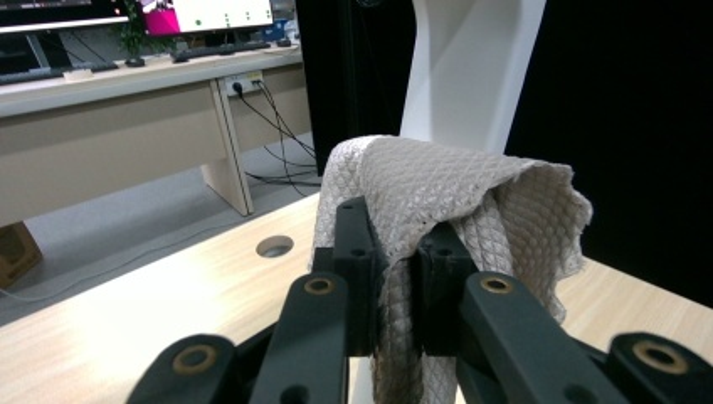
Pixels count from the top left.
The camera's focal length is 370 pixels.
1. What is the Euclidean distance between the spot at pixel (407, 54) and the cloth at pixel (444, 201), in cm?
About 135 cm.
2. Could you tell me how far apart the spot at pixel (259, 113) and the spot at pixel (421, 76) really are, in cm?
About 167 cm.
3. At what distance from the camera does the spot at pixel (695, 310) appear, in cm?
About 34 cm.
